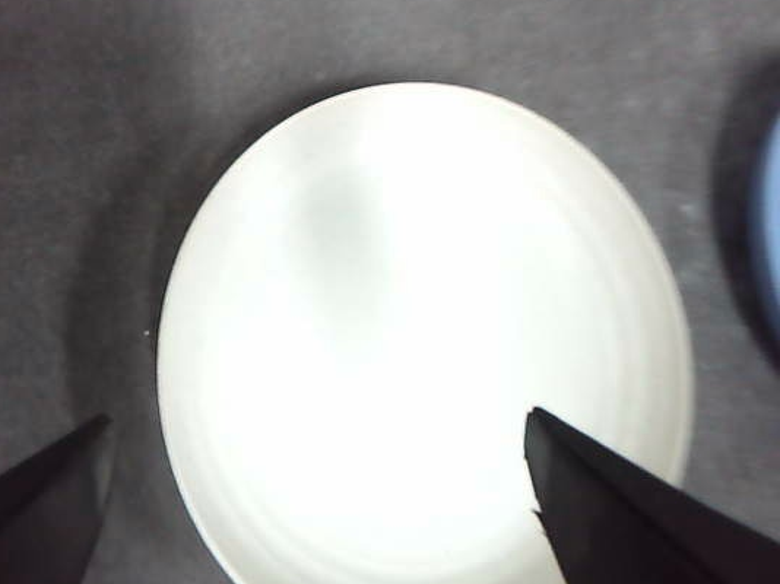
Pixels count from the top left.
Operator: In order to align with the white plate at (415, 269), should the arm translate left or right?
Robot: Right for the white plate at (415, 269).
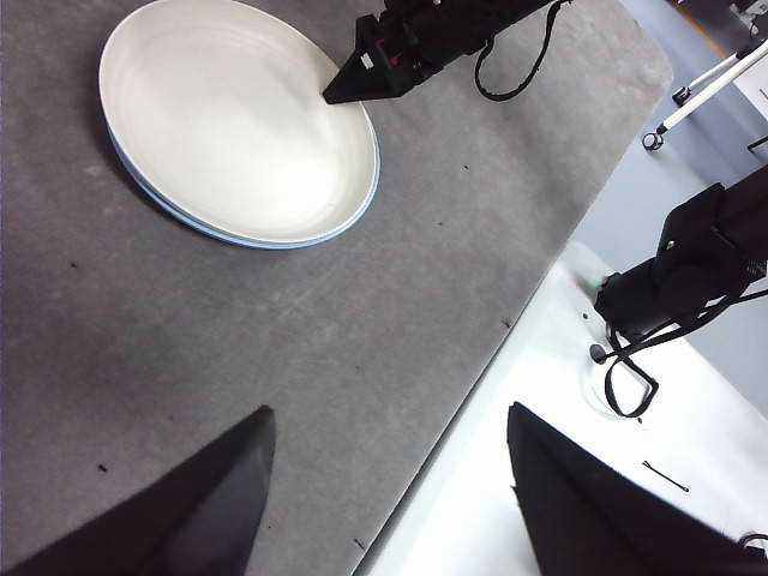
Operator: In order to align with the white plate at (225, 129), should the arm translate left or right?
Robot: Left for the white plate at (225, 129).
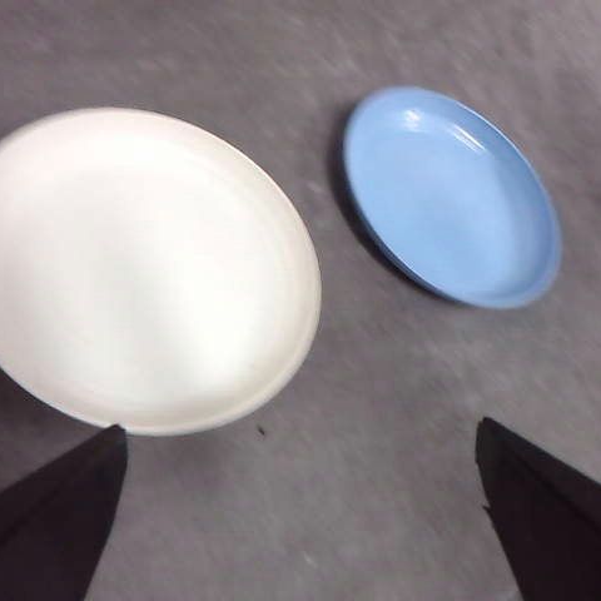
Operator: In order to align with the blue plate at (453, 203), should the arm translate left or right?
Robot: Right for the blue plate at (453, 203).
